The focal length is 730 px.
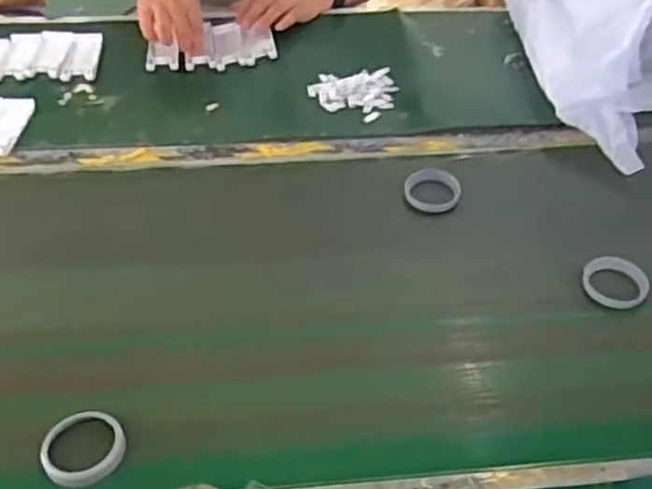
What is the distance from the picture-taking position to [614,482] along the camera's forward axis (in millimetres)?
520

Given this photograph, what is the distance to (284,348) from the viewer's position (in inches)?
28.67

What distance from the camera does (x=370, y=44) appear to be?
1013 mm

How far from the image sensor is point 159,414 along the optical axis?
0.583 meters

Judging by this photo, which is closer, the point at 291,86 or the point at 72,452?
the point at 72,452

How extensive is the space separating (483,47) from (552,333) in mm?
506

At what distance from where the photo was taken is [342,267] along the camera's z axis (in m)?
0.755

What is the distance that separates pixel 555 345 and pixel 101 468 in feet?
1.304

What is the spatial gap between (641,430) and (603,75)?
1.372ft

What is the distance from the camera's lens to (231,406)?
57.7 centimetres

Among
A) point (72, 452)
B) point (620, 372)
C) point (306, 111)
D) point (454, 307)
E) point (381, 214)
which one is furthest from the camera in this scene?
point (306, 111)

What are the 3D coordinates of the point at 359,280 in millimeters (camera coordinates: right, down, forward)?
(36, 37, 744)

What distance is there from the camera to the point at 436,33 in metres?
1.039

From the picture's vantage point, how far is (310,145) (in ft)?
2.749

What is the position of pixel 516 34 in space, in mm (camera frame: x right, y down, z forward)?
(274, -301, 1028)

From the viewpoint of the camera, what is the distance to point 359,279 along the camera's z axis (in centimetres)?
74.5

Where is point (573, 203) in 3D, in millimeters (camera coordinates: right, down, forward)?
(264, -44, 756)

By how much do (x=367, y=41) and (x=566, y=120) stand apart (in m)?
0.325

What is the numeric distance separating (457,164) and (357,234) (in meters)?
0.139

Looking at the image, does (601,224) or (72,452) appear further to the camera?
(601,224)

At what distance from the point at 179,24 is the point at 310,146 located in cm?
25.5

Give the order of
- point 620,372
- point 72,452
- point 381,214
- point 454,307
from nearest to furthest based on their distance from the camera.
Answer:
1. point 72,452
2. point 620,372
3. point 454,307
4. point 381,214

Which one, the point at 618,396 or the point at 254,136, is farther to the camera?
the point at 254,136
